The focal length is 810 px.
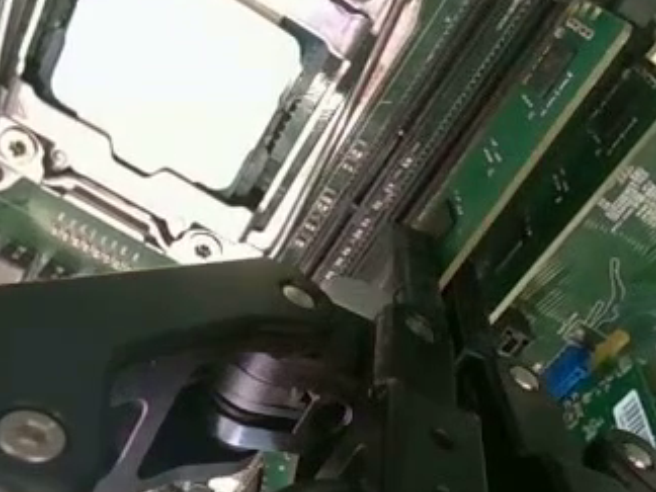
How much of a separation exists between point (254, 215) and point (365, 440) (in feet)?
0.313

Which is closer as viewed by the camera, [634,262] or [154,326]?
[154,326]

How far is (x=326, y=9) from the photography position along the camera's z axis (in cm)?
16.1

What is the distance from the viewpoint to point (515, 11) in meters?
0.161

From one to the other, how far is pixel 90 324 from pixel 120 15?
0.092 metres

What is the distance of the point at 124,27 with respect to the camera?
0.166 metres

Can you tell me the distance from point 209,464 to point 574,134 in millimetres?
100

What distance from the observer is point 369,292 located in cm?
13.8

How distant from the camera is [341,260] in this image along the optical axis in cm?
19.0

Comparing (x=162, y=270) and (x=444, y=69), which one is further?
(x=444, y=69)

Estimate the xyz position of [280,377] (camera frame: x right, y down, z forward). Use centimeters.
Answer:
(-0.7, 1.9, 11.4)

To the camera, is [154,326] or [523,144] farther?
[523,144]

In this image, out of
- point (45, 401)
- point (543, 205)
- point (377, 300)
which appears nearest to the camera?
point (45, 401)

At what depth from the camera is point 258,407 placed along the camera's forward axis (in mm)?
114

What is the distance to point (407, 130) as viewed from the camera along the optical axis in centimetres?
17.5

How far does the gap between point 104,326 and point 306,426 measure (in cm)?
3.6

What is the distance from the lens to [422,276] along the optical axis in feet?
0.473

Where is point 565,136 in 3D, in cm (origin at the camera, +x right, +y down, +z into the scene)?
(4.9, -2.2, 16.4)

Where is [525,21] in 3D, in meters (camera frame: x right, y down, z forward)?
(0.039, -0.044, 0.162)

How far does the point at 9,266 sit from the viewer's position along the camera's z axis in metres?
0.196

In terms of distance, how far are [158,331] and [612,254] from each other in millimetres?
122

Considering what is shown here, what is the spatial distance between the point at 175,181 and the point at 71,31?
36 millimetres

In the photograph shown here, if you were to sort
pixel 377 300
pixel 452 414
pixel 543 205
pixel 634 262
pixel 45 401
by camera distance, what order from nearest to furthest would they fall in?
pixel 45 401 → pixel 452 414 → pixel 377 300 → pixel 543 205 → pixel 634 262
